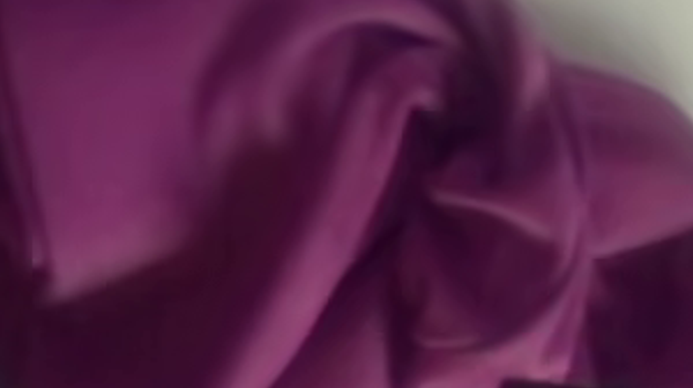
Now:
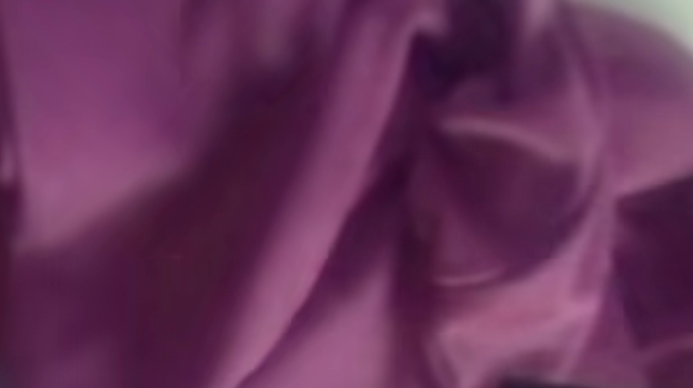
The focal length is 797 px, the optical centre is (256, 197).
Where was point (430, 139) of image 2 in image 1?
[422, 208]
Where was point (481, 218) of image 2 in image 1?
[466, 285]
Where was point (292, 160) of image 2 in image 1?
[287, 235]
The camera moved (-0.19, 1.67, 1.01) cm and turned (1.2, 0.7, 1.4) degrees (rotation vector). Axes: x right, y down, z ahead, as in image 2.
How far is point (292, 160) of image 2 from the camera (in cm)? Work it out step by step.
Same point in image 1: (287, 235)
Lens distortion: small
With the camera's turn undone = (287, 235) rotated by (-1.2, -0.7, -1.4) degrees = (278, 251)
Shift in y = 251 - 160 = 91 px
Pixels from centre = 251 - 197 = 54 px
Depth = (focal length * move down - pixels from centre * move ahead) / shift = (797 * 1.67 - 54 * 1.01) / 91 = (1330.99 - 54.54) / 91 = 1276.45 / 91 = 14.0 cm
